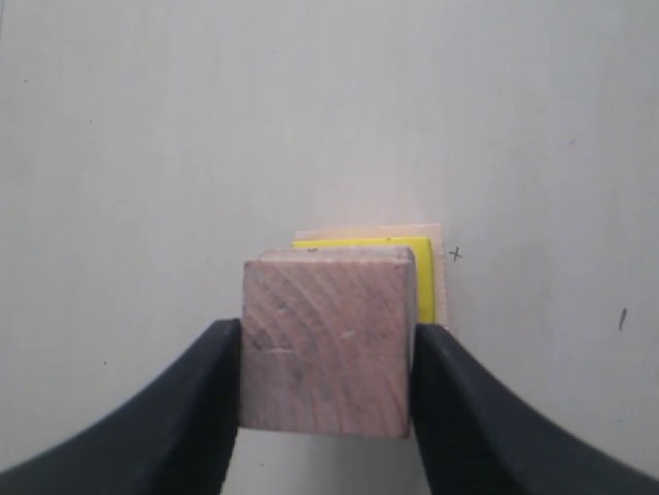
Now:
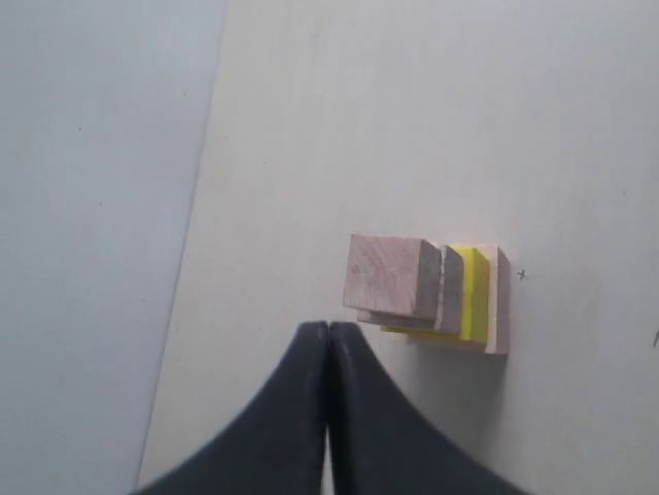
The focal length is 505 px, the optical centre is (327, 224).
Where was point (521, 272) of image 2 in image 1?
[454, 251]
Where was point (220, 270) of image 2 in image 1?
[34, 288]
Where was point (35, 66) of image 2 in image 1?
out of view
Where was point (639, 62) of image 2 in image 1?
out of view
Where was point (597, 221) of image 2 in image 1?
[540, 178]
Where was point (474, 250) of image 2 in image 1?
[428, 241]
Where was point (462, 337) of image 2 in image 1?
hidden
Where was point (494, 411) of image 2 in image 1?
hidden
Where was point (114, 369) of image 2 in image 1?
out of view
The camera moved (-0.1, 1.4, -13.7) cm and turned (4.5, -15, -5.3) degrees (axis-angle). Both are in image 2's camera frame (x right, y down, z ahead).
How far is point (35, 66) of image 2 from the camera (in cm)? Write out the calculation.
In image 1: out of view, so can't triangulate
Depth ≈ 42.0 cm
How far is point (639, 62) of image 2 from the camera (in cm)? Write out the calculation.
In image 1: out of view, so can't triangulate
Depth ≈ 43.8 cm
